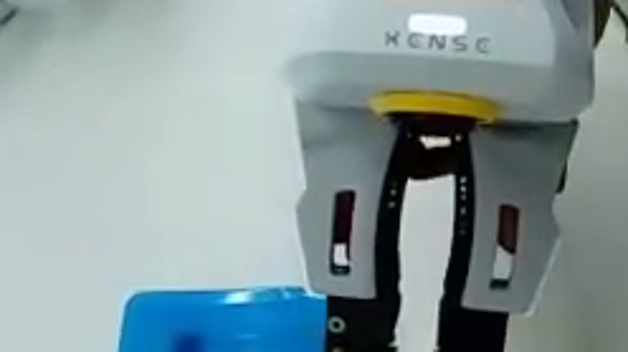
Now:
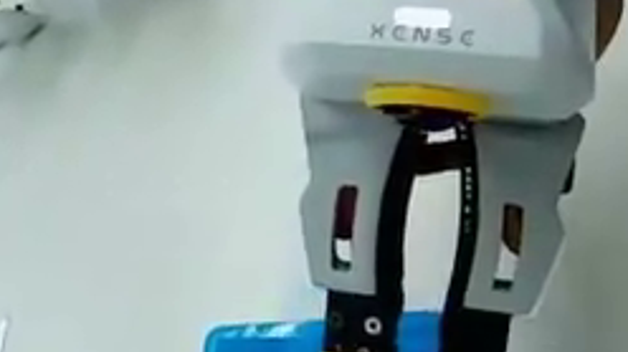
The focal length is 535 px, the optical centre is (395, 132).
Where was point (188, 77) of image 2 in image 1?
[143, 65]
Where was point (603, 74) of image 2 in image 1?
hidden
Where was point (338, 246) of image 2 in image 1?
moved
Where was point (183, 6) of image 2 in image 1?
out of view
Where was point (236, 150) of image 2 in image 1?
[179, 136]
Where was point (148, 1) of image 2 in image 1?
out of view
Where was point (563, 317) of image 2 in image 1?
hidden
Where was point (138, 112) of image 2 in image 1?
[95, 98]
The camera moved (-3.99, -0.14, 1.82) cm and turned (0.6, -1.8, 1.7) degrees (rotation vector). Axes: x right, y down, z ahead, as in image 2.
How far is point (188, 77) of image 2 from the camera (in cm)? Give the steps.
Same point in image 1: (143, 65)
Lens distortion: too large to triangulate
Estimated depth: about 45.8 cm
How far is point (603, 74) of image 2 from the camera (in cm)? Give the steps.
Same point in image 1: hidden, so can't triangulate
Estimated depth: about 38.5 cm
